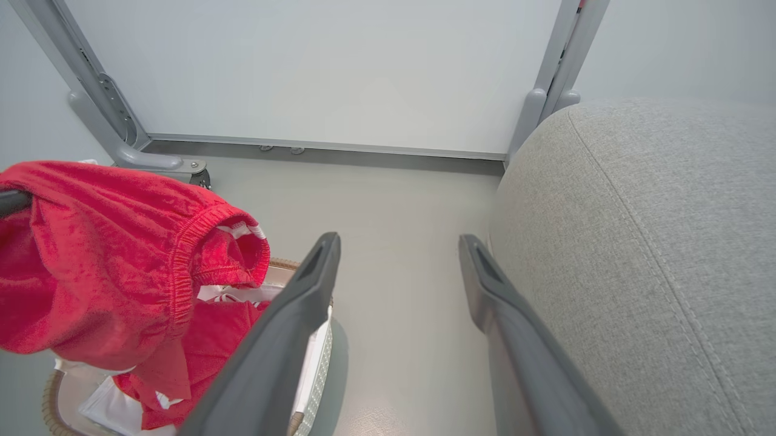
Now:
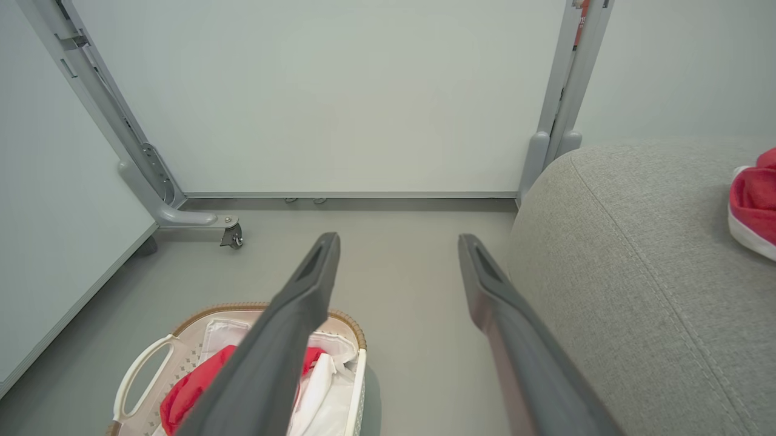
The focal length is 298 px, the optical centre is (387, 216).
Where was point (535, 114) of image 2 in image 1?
[532, 72]
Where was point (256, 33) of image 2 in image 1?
out of view
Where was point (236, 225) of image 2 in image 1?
[204, 171]
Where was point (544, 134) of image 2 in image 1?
[541, 92]
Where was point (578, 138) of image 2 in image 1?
[577, 98]
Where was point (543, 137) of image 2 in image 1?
[539, 94]
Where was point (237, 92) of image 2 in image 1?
[203, 17]
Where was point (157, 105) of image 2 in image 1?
[112, 29]
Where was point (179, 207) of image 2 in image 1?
[142, 149]
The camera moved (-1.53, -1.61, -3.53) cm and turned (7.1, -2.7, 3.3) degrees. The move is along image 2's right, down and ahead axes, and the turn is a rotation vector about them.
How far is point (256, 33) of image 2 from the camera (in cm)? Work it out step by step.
In image 1: out of view, so can't triangulate
Depth by eye ~ 56.9 cm
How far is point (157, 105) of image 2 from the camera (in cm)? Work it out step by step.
In image 1: (112, 29)
Lens distortion: too large to triangulate
Depth by eye ~ 68.5 cm
